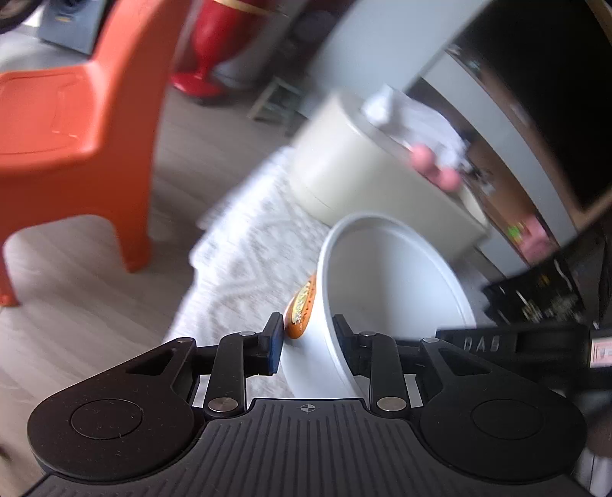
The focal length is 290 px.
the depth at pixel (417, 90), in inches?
51.6 inches
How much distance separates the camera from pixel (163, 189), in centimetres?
69.7 centimetres
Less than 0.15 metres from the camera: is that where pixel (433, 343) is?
yes
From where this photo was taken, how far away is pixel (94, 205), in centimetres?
34.9 centimetres
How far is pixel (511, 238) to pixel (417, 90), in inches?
50.4 inches
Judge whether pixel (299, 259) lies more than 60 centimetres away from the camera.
no
